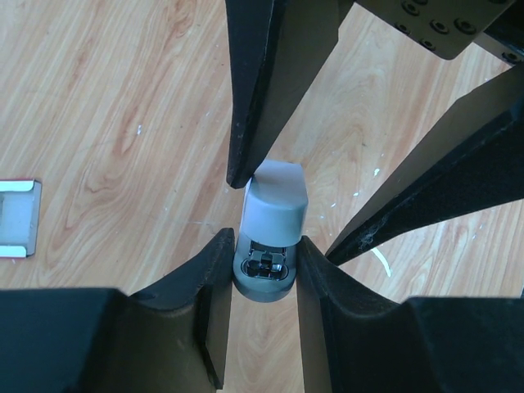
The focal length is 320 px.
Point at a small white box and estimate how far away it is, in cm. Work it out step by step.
Position in the image: (19, 194)
Edges: (20, 180), (20, 257)
Apparent size = 257 - 180 = 77 px
Actual size ≈ 7.0 cm
Distance from the camera = focal length * actual size / apparent size = 320 * 7.0 / 77 = 29.1 cm
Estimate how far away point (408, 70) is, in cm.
28.4
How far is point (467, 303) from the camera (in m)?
0.034
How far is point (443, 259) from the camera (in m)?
0.257
